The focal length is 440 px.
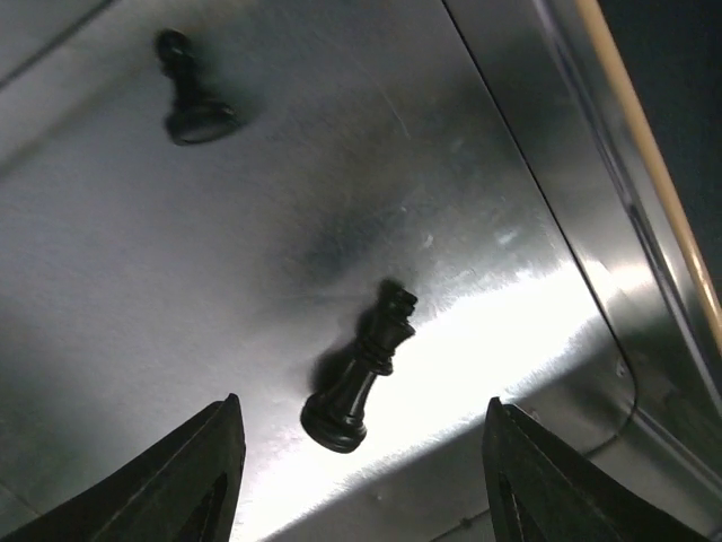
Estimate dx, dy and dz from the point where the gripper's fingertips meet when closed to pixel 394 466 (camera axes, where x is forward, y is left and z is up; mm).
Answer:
(51, -10, -31)

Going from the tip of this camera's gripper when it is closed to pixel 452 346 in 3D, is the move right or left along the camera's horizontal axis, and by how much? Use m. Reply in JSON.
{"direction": "right", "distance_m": 0.027}

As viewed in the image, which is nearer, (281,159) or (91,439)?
(281,159)

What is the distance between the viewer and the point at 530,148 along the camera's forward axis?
0.120m

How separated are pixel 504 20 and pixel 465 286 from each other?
7.0 cm

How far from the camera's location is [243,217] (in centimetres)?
12.0

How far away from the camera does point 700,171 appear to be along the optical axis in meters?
0.123

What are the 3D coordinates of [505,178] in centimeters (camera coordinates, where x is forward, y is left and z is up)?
(12.1, -3.9, 2.6)

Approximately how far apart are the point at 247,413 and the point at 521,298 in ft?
0.299

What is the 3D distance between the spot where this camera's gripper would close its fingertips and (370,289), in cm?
4.3

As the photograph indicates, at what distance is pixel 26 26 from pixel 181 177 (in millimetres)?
48

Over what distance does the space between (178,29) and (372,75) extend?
4.8 cm

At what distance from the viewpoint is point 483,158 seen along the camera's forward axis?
0.119 meters

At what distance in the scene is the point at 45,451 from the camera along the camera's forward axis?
0.137 metres

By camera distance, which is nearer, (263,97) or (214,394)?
(263,97)

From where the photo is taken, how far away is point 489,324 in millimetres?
133

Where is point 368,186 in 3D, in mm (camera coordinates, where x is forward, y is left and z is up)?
(120, -1, 24)

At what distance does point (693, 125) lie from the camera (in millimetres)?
120

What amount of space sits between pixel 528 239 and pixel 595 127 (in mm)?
54

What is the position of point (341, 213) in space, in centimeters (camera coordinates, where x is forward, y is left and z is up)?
(12.1, 0.6, 1.6)

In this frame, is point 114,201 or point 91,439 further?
point 91,439

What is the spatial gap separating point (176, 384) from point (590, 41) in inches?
5.20

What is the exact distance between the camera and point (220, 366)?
0.133 meters

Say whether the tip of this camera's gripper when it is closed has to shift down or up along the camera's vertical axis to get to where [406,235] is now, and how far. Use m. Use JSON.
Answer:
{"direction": "up", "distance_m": 0.044}

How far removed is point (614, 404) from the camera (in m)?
0.145
